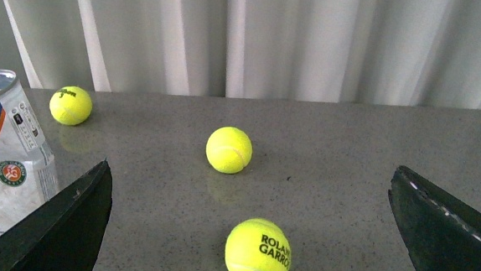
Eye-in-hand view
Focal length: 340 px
forward gap from the fingertips along the gripper's pointing direction to the can - 12 cm.
the ball at <257, 248> left/right of gripper - Right.
the can horizontal side vs hand - Left.
the ball at <257, 248> vert. offset from the tool axis, wrist cam - Down: 21 cm.
tool tip to the ball at <257, 248> along axis - 12 cm.
